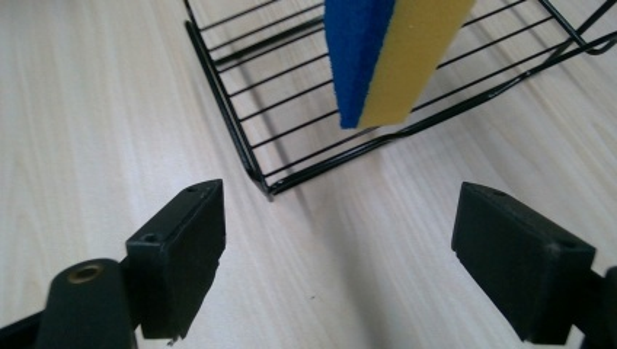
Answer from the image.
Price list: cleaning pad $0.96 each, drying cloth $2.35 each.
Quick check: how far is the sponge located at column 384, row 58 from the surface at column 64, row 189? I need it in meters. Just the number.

0.216

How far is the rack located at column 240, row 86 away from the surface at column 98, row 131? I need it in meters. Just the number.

0.104

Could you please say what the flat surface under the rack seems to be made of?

It seems to be made of wood or a wood-effect laminate.

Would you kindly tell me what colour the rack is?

The rack is black.

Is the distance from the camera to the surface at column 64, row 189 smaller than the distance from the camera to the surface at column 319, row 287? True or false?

false

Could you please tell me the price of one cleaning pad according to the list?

$0.96 each

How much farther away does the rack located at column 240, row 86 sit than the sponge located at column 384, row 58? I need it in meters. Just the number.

0.109

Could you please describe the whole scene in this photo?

A rack with parallel bars sits on a flat surface near the top of the view, with a two-toned block that looks like a sponge at it. Two gripper fingers reach in from the lower left and lower right, with an open gap between them.

